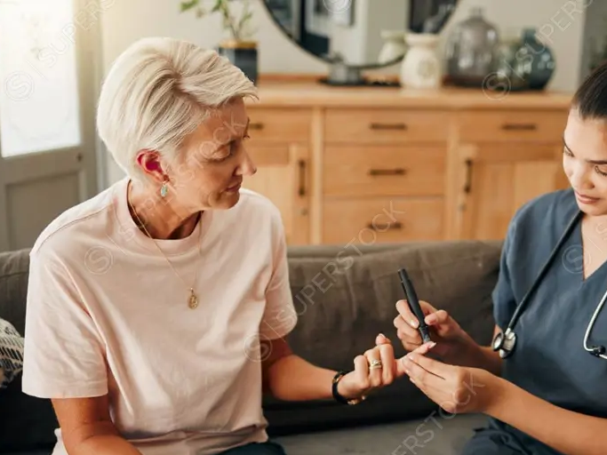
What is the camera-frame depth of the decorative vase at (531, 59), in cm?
385.9
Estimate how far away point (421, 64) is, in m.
3.773
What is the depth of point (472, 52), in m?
3.857
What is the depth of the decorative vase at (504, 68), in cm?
386.3
